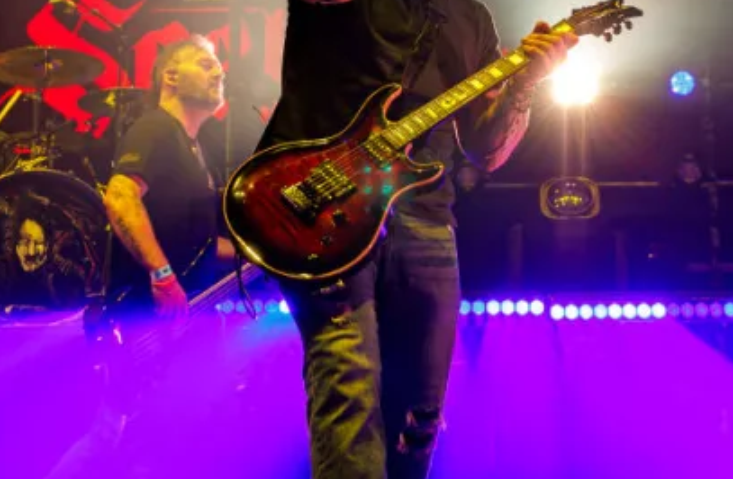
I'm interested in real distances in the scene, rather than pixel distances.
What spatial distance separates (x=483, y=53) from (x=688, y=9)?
4473 mm

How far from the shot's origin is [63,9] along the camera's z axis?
255 inches

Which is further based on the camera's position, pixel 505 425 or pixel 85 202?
pixel 85 202

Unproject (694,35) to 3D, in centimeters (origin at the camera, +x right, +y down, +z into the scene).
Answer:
(239, -149, 606)

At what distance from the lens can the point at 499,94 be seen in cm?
219

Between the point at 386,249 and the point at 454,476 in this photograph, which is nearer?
the point at 386,249

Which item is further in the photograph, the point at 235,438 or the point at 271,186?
the point at 235,438

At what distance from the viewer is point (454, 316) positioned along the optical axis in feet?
6.84

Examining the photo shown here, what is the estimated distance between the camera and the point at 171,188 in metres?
3.36

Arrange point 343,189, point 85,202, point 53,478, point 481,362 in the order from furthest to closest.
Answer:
point 85,202 → point 481,362 → point 53,478 → point 343,189

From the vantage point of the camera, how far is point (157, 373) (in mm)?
3019

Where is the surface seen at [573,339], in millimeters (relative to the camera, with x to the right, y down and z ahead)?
(920, 441, 3756)

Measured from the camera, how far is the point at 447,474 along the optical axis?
108 inches

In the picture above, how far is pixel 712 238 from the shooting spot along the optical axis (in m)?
5.73

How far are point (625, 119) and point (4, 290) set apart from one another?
166 inches

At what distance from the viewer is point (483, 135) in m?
2.24

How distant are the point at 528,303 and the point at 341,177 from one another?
2008 millimetres

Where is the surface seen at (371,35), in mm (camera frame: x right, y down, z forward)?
(14, -506, 2084)

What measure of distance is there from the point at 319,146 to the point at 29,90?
5264 mm

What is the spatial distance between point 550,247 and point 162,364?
3.12 meters

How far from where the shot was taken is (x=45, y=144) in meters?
5.85

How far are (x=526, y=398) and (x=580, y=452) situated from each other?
11.3 inches

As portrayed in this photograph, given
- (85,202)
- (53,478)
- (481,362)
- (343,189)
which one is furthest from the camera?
(85,202)
